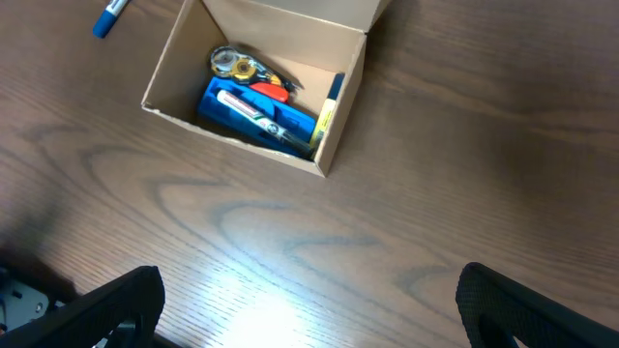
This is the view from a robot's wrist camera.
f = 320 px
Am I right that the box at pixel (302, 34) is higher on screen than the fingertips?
Yes.

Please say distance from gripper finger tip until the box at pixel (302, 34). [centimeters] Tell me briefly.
30.6 cm away.

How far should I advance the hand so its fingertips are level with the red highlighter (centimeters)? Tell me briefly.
Close to 31.1 cm.

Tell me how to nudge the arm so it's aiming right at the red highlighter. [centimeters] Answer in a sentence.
The move is 4.1 cm left and 0.4 cm up.

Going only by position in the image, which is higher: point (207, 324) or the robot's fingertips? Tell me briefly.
In the image, the robot's fingertips appear higher than point (207, 324).

